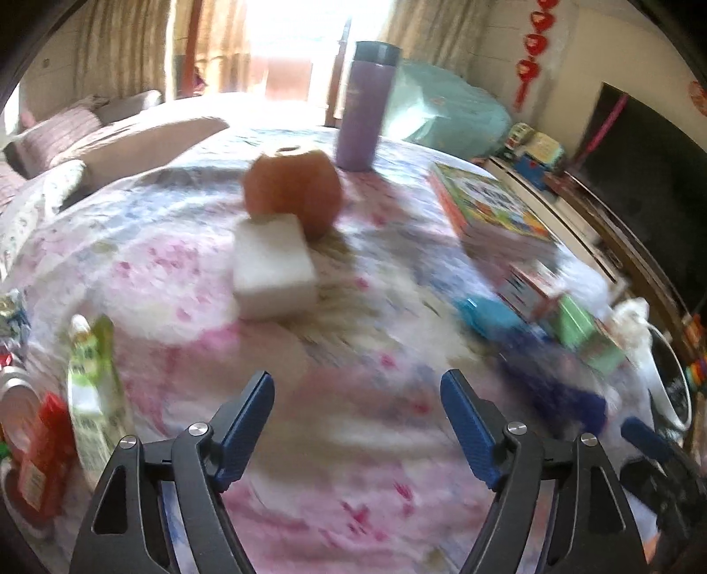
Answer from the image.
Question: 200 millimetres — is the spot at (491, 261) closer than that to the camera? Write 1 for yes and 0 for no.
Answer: 0

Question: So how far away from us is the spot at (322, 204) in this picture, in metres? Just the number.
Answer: 0.254

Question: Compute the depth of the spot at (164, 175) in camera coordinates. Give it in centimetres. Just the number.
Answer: 31.4

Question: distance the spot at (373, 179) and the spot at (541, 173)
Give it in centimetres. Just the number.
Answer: 148.9

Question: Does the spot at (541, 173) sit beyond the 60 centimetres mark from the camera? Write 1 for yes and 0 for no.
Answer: 1

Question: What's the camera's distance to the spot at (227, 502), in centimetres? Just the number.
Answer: 11.6

